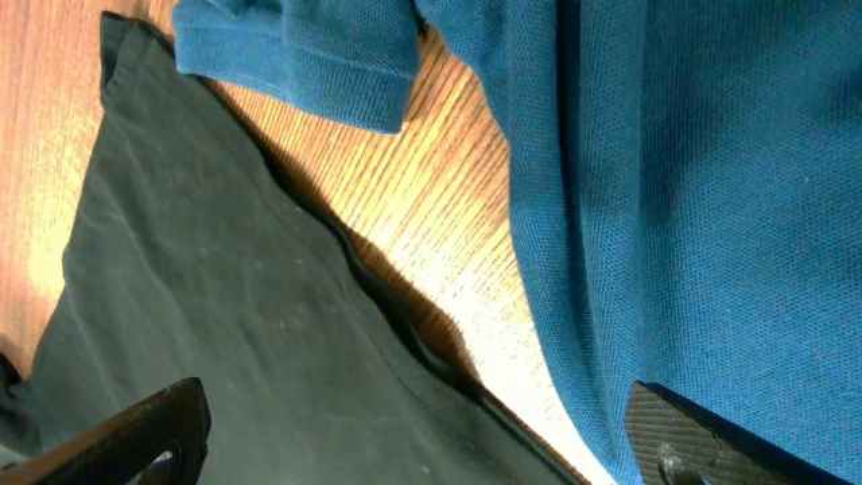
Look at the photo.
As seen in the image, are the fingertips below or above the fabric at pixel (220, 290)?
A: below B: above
A
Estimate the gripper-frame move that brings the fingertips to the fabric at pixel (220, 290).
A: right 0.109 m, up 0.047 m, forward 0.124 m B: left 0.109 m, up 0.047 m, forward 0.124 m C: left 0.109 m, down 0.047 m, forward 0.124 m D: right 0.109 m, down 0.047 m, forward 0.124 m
C
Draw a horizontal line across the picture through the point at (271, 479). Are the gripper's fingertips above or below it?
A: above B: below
A
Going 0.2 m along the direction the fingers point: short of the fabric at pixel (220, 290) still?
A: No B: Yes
A
